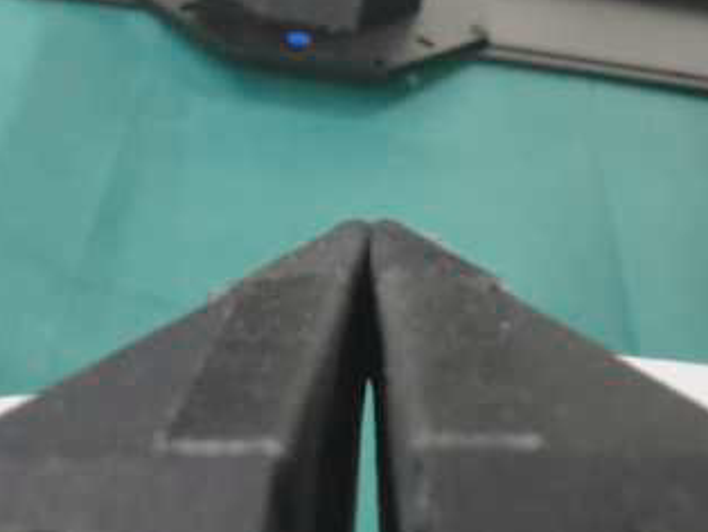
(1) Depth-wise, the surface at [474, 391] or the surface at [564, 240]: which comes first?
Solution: the surface at [474, 391]
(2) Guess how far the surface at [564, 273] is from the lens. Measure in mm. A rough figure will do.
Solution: about 655 mm
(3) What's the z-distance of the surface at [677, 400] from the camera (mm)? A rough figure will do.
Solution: about 100 mm
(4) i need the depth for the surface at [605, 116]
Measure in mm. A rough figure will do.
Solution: about 784 mm
